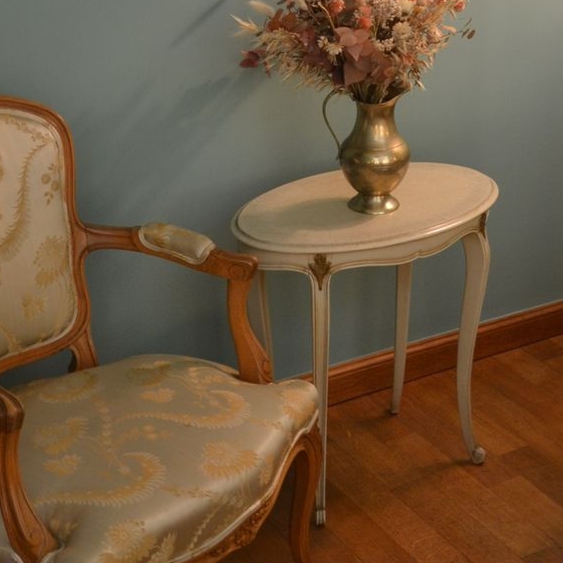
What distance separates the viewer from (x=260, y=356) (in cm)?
265

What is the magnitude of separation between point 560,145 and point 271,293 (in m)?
0.91

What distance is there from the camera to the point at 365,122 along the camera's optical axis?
2.80 meters

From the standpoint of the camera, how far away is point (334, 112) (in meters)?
3.17

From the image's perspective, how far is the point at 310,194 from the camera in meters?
2.98

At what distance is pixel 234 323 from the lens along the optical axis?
2.63 metres

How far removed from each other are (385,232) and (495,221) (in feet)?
2.82

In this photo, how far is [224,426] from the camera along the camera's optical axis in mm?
2459

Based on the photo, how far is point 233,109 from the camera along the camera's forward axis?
3034mm

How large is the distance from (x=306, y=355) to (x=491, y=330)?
0.57m

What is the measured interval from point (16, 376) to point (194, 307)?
436mm

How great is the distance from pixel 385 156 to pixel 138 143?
1.76 feet

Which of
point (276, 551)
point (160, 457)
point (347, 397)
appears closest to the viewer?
point (160, 457)

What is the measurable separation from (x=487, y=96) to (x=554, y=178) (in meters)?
0.36

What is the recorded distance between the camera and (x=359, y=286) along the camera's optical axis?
339 centimetres

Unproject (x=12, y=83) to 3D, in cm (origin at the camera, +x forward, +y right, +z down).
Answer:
(275, -53, -39)

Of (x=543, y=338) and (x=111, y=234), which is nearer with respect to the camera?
(x=111, y=234)

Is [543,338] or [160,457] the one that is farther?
[543,338]

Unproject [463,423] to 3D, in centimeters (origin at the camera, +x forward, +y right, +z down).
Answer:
(315, 42, 33)

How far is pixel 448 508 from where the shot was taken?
305 centimetres

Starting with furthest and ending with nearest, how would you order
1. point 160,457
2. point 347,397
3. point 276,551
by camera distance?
1. point 347,397
2. point 276,551
3. point 160,457

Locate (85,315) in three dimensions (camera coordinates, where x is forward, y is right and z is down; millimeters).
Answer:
(2749, -385, 66)
